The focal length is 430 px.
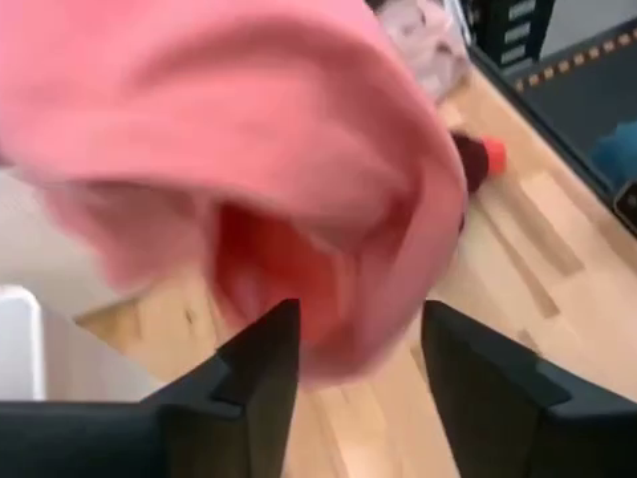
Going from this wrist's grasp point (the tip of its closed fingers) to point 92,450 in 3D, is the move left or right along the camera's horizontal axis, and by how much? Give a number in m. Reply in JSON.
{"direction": "left", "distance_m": 0.031}

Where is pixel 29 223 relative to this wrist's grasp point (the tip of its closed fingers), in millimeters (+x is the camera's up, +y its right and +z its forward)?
(31, -227, 212)

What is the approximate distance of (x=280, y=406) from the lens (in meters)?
0.08

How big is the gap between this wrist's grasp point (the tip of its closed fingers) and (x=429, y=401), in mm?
284

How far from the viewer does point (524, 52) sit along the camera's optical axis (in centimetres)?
73.4

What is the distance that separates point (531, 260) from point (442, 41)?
0.919 ft

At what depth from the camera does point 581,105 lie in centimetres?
141.9

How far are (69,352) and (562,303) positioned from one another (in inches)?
14.72

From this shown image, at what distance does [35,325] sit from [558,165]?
0.47 meters

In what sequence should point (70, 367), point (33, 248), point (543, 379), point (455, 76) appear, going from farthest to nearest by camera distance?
1. point (455, 76)
2. point (33, 248)
3. point (70, 367)
4. point (543, 379)

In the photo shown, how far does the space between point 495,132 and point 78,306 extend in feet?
1.58

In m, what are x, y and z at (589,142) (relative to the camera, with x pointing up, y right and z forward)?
(0.303, 0.854, 1.333)

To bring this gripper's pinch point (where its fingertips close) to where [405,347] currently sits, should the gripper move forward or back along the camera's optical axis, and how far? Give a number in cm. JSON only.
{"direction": "forward", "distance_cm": 27.3}

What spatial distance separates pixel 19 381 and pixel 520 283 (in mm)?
399

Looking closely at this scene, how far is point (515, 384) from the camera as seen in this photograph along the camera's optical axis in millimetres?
62

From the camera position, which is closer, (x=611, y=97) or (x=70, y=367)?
(x=70, y=367)

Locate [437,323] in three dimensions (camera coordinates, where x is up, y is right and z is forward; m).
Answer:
(-0.018, 0.025, 0.091)

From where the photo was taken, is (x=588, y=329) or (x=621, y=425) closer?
(x=621, y=425)

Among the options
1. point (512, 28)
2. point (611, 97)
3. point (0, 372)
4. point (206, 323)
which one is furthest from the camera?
point (611, 97)

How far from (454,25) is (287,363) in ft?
1.77

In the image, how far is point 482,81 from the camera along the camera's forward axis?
520 millimetres

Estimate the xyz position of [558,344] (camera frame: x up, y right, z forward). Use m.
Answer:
(-0.089, 0.201, 0.355)

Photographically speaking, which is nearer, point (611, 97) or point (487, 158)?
point (487, 158)

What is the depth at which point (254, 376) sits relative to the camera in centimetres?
6.6

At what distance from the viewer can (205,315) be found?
44.1cm

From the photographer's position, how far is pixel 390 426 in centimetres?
35.2

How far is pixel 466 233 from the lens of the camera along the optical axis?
425mm
